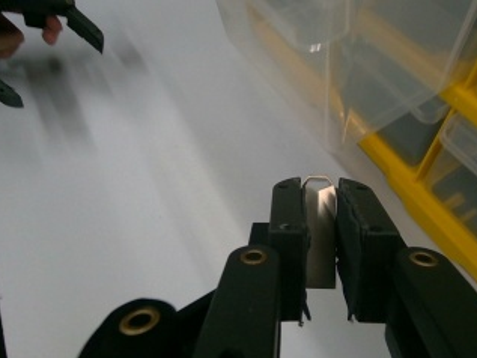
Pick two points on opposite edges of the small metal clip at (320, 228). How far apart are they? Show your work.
Real span ≈ 3.1 cm
Opposite edges: (320, 176), (320, 288)
Span in the image = 288 - 176 = 112 px
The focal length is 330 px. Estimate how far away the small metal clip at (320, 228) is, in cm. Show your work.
Depth = focal length · real span / span in the image = 330 · 3.1 / 112 = 9.1 cm
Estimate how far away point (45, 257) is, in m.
0.264
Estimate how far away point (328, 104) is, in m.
0.299
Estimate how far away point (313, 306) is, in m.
0.235
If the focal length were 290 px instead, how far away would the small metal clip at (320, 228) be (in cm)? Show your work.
Depth = focal length · real span / span in the image = 290 · 3.1 / 112 = 8.0 cm
